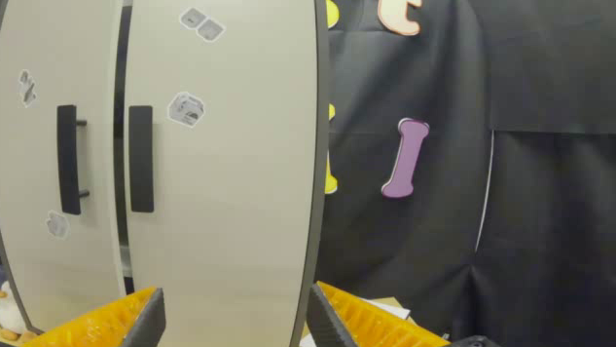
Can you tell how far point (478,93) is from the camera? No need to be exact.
Close to 42 in.
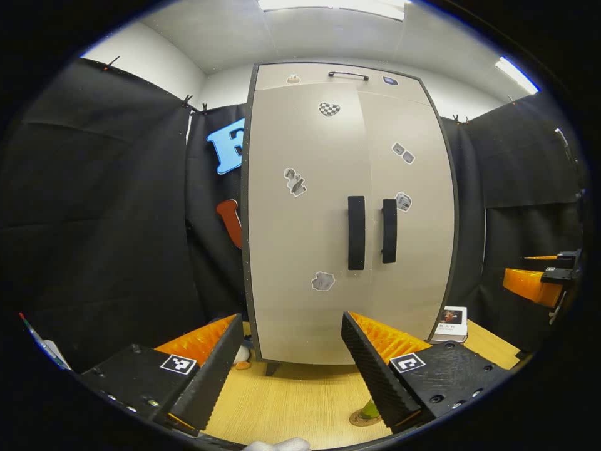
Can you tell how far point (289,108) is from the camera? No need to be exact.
Close to 12 in.
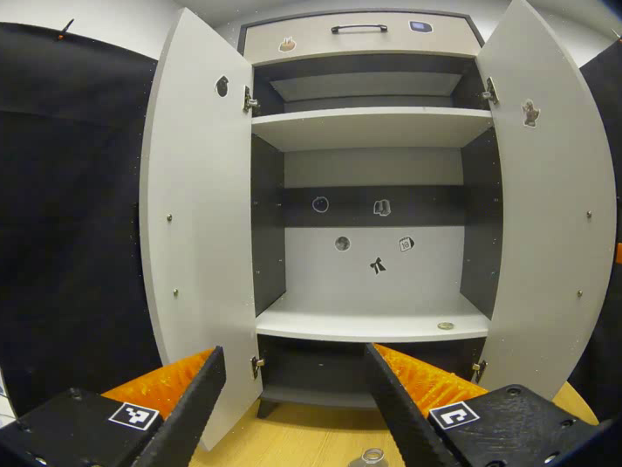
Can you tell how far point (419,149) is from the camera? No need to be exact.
Close to 27 in.
